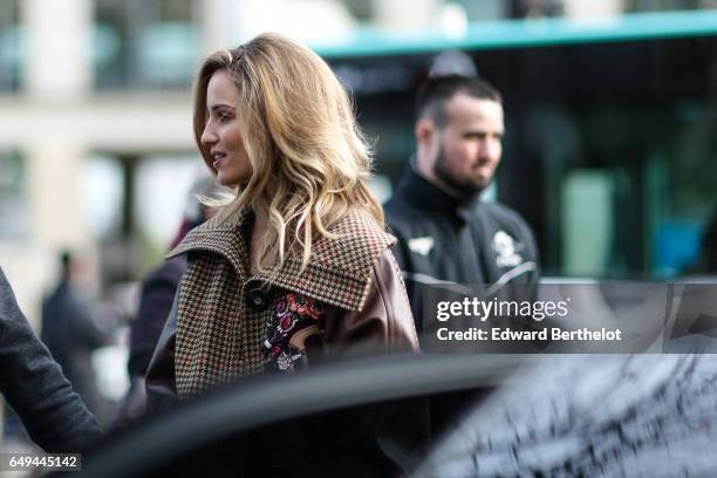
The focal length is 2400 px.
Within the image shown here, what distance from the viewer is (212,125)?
5227 millimetres

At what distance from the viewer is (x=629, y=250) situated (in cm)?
1598

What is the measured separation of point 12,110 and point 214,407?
43.1 metres

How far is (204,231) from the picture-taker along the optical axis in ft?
16.7

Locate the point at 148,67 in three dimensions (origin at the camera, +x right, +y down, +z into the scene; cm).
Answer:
(-402, -328, 4578)

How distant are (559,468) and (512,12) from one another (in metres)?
14.8

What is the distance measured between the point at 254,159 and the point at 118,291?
122ft

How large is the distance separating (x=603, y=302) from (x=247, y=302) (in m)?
0.72

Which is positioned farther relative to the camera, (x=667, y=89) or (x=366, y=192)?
(x=667, y=89)

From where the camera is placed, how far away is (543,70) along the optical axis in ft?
54.9

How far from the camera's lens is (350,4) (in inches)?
1713

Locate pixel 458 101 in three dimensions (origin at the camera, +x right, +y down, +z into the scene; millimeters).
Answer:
(356, -489, 8516)

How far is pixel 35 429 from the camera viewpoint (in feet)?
15.9

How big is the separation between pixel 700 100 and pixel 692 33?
18.4 inches

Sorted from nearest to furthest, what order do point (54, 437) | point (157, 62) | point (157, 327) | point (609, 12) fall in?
point (54, 437), point (157, 327), point (609, 12), point (157, 62)

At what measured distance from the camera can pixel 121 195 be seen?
46.3 metres

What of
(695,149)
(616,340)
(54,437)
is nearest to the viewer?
(616,340)

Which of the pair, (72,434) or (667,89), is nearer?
(72,434)

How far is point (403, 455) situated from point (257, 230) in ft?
5.69

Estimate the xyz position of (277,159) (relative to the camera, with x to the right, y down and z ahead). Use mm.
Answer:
(-170, -165, 4992)

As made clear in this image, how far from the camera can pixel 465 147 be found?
8.32 metres

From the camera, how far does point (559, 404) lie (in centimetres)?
344

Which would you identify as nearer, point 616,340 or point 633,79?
point 616,340
